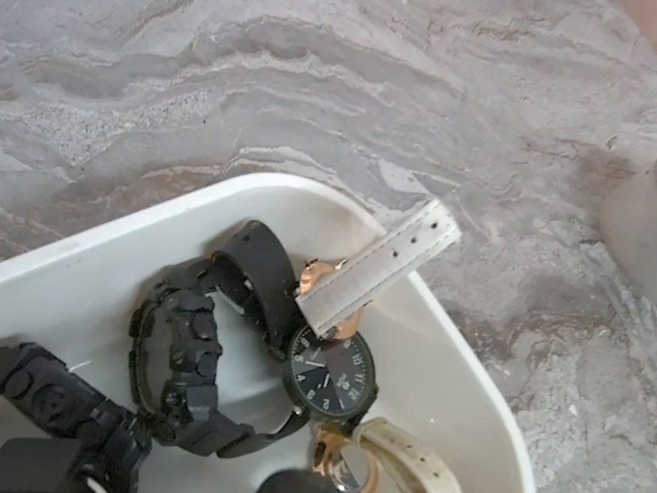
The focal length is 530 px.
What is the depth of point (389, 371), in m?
0.220
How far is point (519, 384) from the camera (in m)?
0.290
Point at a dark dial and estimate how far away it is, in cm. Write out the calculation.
Pixel: (332, 371)
Edge pixels: (324, 416), (335, 340)
Size in pixels = sqrt((335 - 324)^2 + (416 - 340)^2) = 77 px
Physical size: about 2.8 cm
Distance = focal length * physical size / size in pixels = 530 * 2.8 / 77 = 19.3 cm
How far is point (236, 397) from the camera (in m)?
0.217
